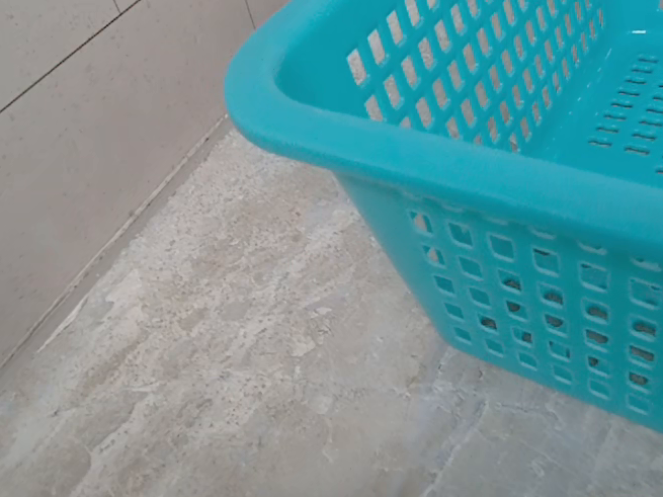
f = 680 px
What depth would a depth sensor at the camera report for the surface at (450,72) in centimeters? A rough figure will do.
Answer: 23 cm.
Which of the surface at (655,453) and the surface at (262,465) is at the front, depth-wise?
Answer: The surface at (655,453).
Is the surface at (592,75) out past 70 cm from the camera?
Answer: Nope.
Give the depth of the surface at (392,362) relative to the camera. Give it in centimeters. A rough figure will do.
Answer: 22 cm.
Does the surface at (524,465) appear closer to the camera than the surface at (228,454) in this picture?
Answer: Yep.
